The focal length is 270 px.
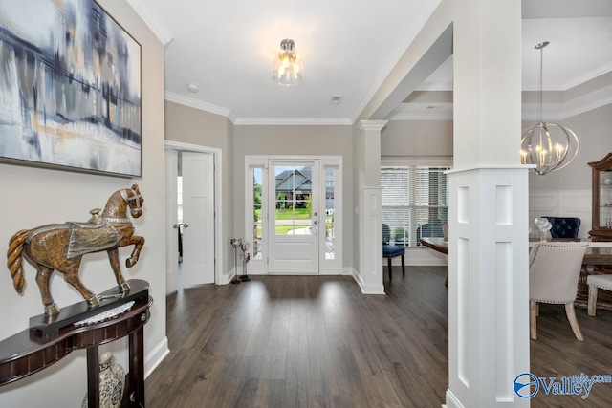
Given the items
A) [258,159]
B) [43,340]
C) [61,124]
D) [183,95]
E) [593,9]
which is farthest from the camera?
[258,159]

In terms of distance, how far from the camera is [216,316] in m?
2.96

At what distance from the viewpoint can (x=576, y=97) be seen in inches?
161

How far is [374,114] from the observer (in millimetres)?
3311

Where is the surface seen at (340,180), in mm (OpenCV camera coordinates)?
(594, -407, 4578)

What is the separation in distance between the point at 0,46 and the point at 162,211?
1.36 m

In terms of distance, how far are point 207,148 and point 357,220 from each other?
252 centimetres

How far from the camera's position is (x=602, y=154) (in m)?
3.95

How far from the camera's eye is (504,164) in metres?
1.31

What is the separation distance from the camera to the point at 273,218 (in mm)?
4629

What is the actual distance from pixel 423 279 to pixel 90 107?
458cm

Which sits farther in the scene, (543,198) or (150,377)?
(543,198)

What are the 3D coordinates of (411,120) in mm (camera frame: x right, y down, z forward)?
(1991, -1568, 5066)

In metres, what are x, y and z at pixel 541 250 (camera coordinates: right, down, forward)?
(2.07, 0.41, 2.36)

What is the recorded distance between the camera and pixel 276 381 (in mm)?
1892

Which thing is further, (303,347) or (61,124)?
(303,347)

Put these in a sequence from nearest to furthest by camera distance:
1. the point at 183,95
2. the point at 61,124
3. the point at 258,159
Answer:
the point at 61,124, the point at 183,95, the point at 258,159

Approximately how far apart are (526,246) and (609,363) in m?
1.77

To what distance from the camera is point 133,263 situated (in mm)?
1407

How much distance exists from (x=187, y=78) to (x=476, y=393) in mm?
3638

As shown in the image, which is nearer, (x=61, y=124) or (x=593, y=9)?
(x=61, y=124)

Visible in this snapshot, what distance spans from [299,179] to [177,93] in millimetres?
2183

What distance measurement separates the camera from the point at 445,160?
512cm
